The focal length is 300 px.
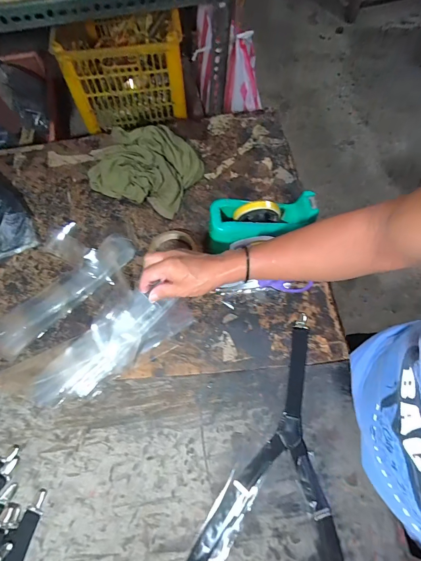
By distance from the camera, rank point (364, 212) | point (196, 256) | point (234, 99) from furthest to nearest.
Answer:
point (234, 99)
point (196, 256)
point (364, 212)

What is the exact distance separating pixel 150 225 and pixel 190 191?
0.378ft

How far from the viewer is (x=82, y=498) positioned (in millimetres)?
483

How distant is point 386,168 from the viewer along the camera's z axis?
5.391 ft

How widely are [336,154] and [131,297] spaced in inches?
60.10

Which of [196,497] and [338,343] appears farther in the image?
[338,343]

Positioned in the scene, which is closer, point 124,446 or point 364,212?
point 364,212

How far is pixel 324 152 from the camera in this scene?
1640mm

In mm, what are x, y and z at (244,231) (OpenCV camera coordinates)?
(60, -85, 532)

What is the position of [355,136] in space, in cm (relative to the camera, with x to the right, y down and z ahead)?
(81.5, -81.0, 170.8)

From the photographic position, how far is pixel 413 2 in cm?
191.6

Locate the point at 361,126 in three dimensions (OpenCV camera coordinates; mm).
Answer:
(858, -874, 1726)

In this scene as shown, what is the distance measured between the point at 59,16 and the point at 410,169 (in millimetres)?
1735

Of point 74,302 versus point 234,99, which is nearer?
point 74,302

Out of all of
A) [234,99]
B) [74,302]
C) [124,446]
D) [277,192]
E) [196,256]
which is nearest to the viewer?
[196,256]

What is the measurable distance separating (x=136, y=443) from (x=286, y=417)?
0.830 feet

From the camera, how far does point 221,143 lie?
68.9 centimetres

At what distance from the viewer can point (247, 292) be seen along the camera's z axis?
1.926ft

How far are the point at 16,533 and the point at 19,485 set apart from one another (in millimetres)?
63

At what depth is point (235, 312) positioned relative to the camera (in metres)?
0.58

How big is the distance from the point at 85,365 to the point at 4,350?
0.522 feet

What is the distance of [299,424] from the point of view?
50.3 cm

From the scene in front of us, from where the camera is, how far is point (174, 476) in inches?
19.23
